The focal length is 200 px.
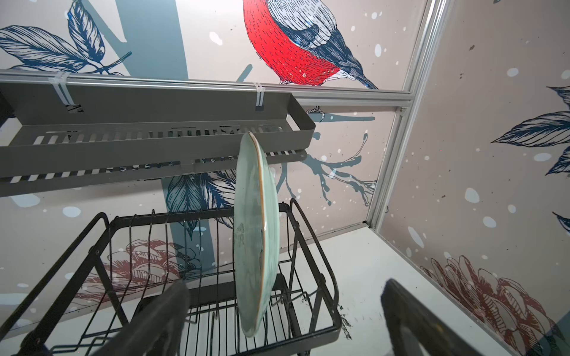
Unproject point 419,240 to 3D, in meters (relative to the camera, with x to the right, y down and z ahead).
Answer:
(0.416, 0.191, 0.615)

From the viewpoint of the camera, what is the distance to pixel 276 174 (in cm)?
53.7

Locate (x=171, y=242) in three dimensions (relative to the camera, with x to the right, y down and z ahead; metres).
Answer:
(-0.271, 0.155, 0.483)

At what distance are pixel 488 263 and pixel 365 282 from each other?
0.280 metres

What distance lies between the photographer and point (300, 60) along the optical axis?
0.442 m

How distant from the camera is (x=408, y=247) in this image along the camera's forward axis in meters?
0.654

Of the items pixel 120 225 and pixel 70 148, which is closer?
pixel 70 148

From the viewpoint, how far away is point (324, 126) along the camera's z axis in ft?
1.754

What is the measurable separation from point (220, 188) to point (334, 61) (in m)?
0.391

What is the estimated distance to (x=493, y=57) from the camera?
0.415 meters

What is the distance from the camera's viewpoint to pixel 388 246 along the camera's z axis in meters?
0.640

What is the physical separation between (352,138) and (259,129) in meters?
0.316

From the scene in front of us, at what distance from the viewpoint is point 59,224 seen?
1.230ft

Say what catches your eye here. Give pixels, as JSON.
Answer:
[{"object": "pale green plate", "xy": [255, 234]}]

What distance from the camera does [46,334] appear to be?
0.179 meters

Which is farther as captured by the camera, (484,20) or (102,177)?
(484,20)

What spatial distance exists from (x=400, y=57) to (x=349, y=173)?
1.062 feet

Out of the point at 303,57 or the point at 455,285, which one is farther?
the point at 455,285
